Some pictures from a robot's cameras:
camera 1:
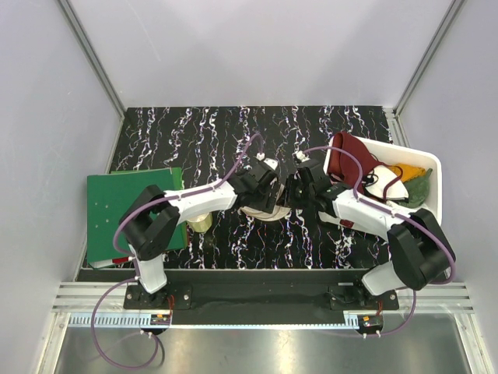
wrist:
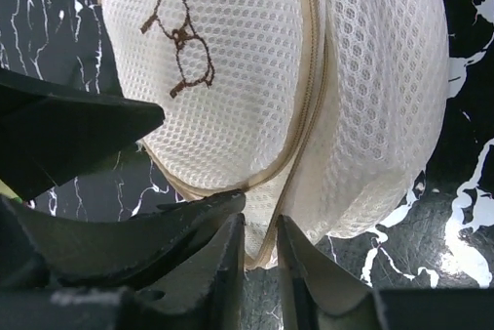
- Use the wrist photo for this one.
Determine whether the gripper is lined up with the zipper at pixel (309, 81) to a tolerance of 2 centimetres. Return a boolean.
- false
